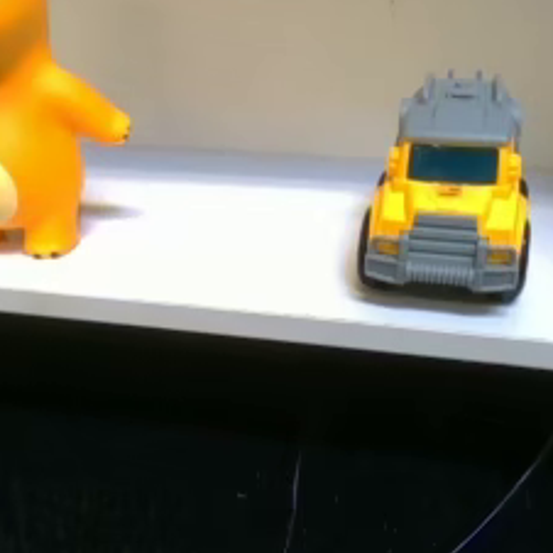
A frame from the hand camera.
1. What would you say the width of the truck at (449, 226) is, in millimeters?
53
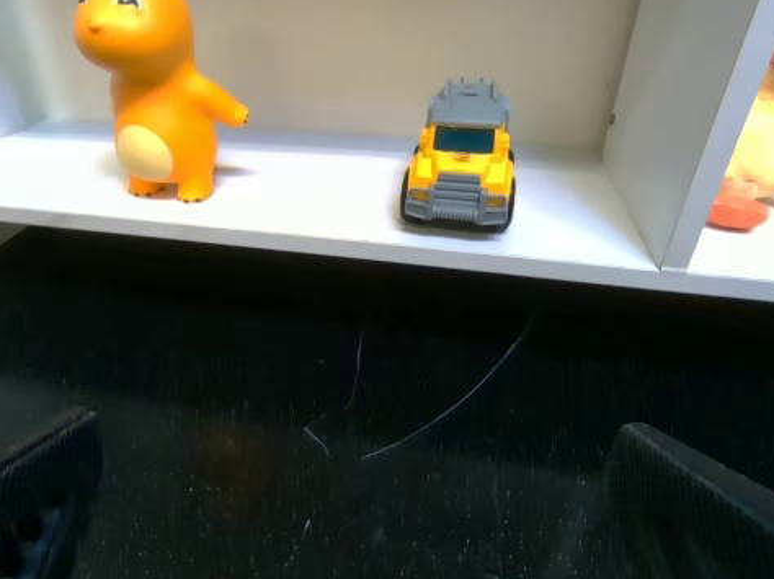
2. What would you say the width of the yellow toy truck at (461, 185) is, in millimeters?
52
